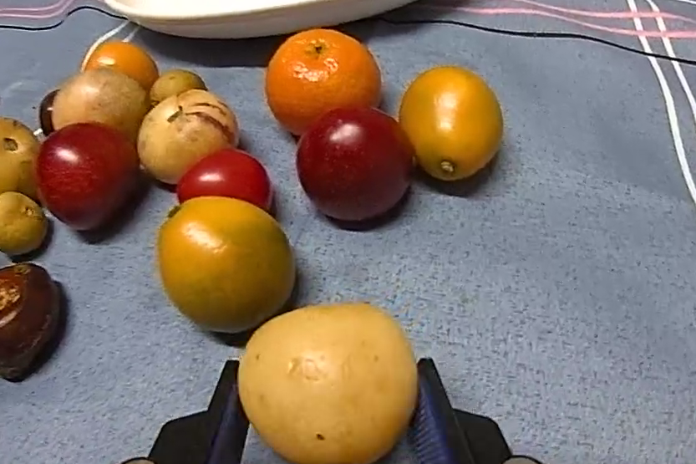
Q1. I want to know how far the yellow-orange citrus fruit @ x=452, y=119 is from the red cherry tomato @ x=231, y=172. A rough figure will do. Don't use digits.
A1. Seven centimetres

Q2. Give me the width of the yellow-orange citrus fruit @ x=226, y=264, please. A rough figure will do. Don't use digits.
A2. Four centimetres

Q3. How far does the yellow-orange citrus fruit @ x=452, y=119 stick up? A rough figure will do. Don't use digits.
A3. Three centimetres

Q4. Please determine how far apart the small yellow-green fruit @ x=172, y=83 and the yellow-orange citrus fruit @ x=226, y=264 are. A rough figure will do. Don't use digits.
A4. Eleven centimetres

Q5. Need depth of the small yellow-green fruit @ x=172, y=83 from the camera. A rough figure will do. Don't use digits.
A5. Twenty centimetres

